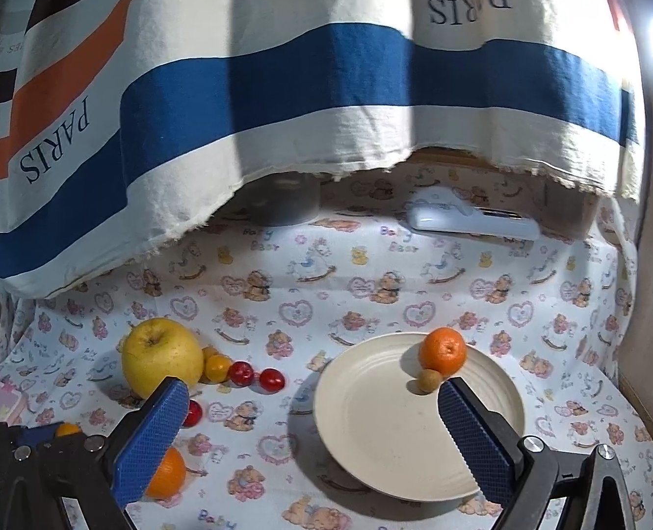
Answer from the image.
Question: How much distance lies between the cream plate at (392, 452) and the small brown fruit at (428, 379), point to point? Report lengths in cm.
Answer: About 8.1cm apart.

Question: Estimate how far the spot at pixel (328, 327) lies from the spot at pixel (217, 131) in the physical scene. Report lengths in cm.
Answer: I'd say 22.2cm.

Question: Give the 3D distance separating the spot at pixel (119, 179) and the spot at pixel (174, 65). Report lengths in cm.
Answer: Estimated: 11.1cm.

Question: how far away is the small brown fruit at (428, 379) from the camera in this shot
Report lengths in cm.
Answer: Roughly 25.9cm.

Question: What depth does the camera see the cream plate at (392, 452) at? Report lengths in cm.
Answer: That's 20.5cm.

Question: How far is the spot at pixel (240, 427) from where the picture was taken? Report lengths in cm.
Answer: Somewhere near 23.5cm.

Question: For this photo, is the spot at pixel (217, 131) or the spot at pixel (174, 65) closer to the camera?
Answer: Closer: the spot at pixel (174, 65)

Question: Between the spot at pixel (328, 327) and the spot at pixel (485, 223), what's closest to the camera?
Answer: The spot at pixel (485, 223) is in front.

